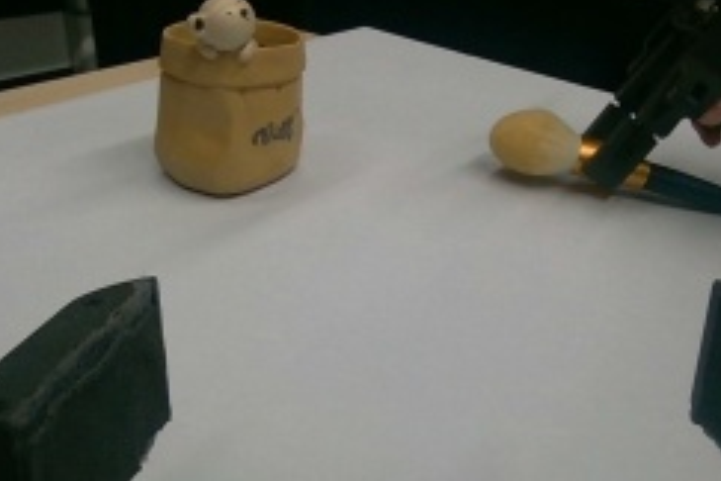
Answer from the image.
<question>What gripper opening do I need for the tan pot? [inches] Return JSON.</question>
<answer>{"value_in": 3.0}</answer>
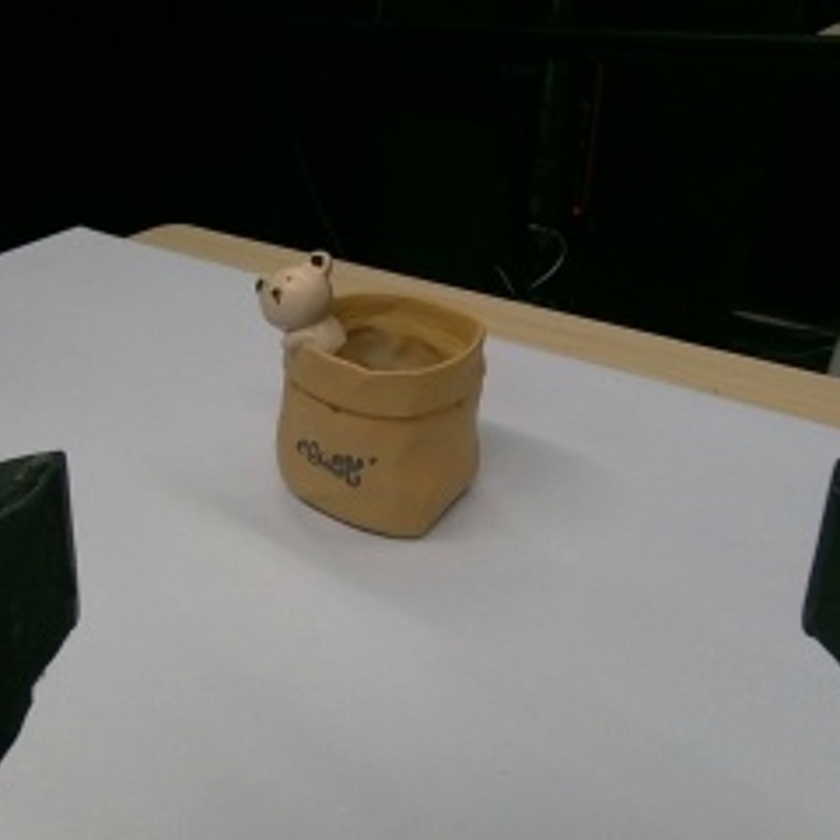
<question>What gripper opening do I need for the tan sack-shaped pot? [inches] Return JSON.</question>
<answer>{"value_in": 3.0}</answer>
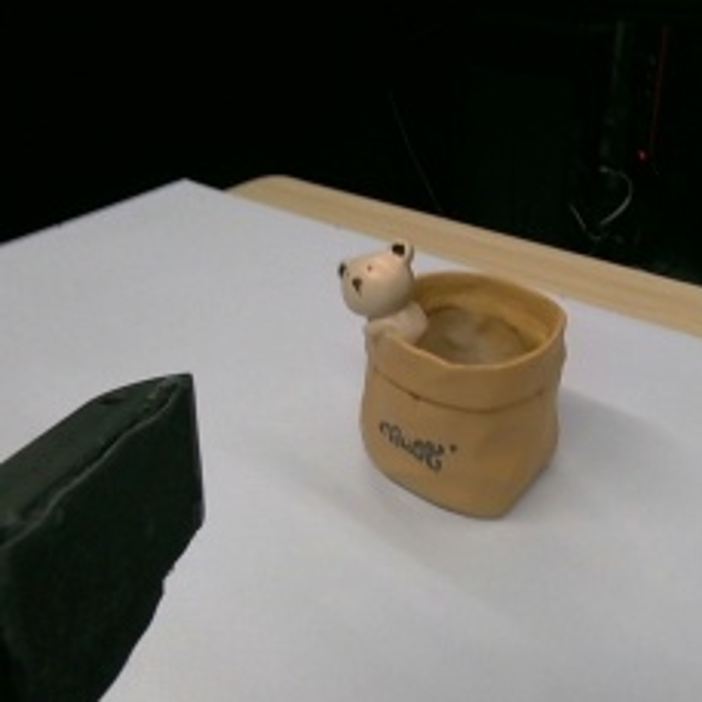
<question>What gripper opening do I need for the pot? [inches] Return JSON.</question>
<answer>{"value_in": 3.0}</answer>
